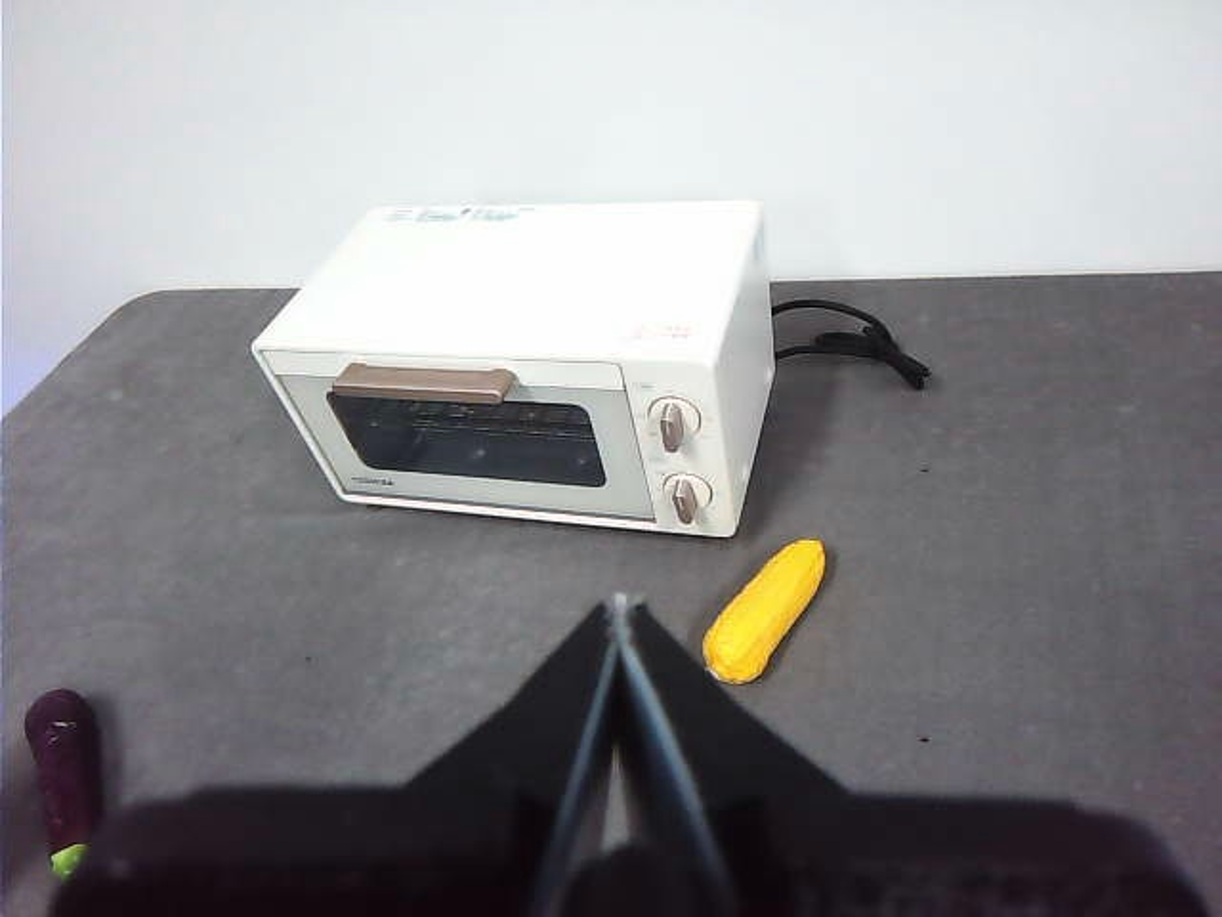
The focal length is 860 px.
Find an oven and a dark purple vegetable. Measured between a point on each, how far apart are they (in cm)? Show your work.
Oven: at (545, 363), depth ≈ 58.6 cm
Dark purple vegetable: at (63, 761), depth ≈ 60.7 cm
Difference in the image plane ≈ 44.0 cm
Depth difference = 60.7 - 58.6 = 2.1 cm
Total distance = √(difference in the image plane² + depth difference²) = √(44.0² + 2.1²) = 44.1 cm
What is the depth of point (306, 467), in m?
0.849
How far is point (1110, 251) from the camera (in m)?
0.852
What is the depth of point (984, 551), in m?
0.655
